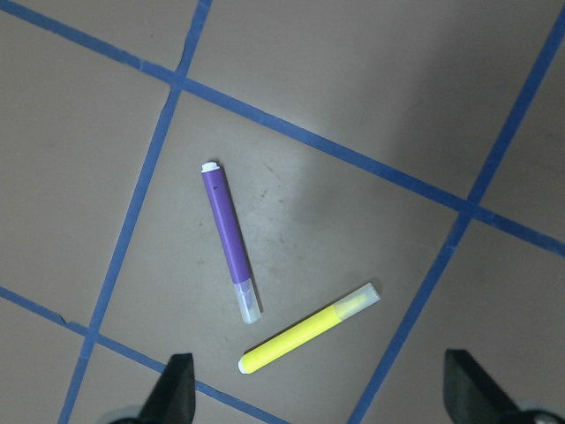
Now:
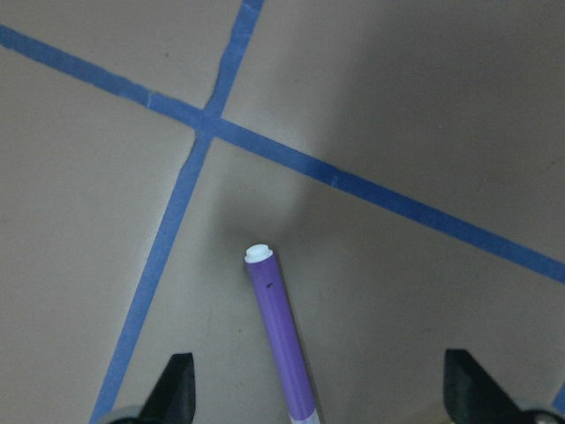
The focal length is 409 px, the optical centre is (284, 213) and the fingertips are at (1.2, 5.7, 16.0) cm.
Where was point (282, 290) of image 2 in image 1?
[225, 191]
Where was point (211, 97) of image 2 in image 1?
[179, 64]
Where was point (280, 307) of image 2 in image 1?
[223, 203]
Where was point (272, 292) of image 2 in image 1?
[217, 192]
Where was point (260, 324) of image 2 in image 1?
[214, 218]
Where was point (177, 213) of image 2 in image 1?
[159, 141]
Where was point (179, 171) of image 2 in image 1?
[160, 113]
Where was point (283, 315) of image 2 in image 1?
[225, 208]
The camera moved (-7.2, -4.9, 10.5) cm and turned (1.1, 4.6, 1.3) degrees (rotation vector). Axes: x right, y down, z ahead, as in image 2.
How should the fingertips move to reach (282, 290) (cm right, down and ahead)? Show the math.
In image 1: (225, 191)
Lens distortion: small
With the camera's turn undone = (225, 191) rotated by (-1.1, -4.6, -1.3) degrees = (191, 200)
Shift in x = 191 − 282 = -91 px
Pixels from centre = 191 − 284 = -93 px
Depth = (focal length × move right − pixels from centre × move ahead) ÷ shift = (409 × (-7.2) − (-93) × 10.5) ÷ (-91) = (-2944.8 − (-976.5)) ÷ (-91) = -1968.3 ÷ (-91) = 21.6 cm
Right of the camera = (x − centre x) × depth ÷ focal length = (282 − 284) × 21.6 ÷ 409 = -0.1 cm
Down from the camera = (y − centre y) × depth ÷ focal length = (290 − 213) × 21.6 ÷ 409 = 4.1 cm
Offset = (right, down, depth) − fingertips = (-0.1, 4.1, 21.6) − (1.2, 5.7, 16.0) = (-1.3, -1.6, 5.6) cm
Between the fingers? no
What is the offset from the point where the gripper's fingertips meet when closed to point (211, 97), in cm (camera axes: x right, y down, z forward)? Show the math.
In image 1: (179, 64)
Lens distortion: small
With the camera's turn undone = (179, 64) rotated by (-1.1, -4.6, -1.3) degrees = (141, 72)
Shift in x = 141 − 211 = -70 px
Pixels from centre = 141 − 284 = -143 px
Depth = (focal length × move right − pixels from centre × move ahead) ÷ shift = (409 × (-7.2) − (-143) × 10.5) ÷ (-70) = (-2944.8 − (-1501.5)) ÷ (-70) = -1443.3 ÷ (-70) = 20.6 cm
Right of the camera = (x − centre x) × depth ÷ focal length = (211 − 284) × 20.6 ÷ 409 = -3.7 cm
Down from the camera = (y − centre y) × depth ÷ focal length = (97 − 213) × 20.6 ÷ 409 = -5.8 cm
Offset = (right, down, depth) − fingertips = (-3.7, -5.8, 20.6) − (1.2, 5.7, 16.0) = (-4.9, -11.5, 4.6) cm
Between the fingers? no
